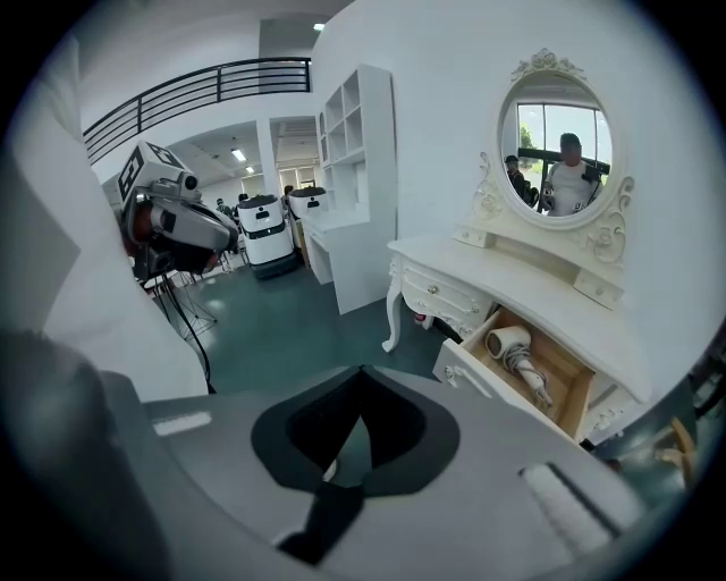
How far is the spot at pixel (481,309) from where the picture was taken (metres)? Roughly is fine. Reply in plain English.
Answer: Along the camera's viewing axis, the spot at pixel (481,309) is 0.47 m out.
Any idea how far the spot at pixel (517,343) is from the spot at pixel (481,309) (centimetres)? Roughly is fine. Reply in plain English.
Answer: The segment joining the spot at pixel (517,343) and the spot at pixel (481,309) has a length of 16 cm.
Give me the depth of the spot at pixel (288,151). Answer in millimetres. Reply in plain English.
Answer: From the viewpoint of this photo, the spot at pixel (288,151) is 3736 mm away.
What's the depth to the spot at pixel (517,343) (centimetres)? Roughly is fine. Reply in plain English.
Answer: In this image, the depth of the spot at pixel (517,343) is roughly 33 cm.
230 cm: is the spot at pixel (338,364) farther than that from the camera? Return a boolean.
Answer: false
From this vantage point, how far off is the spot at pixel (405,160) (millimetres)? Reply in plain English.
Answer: The spot at pixel (405,160) is at a depth of 1045 mm.
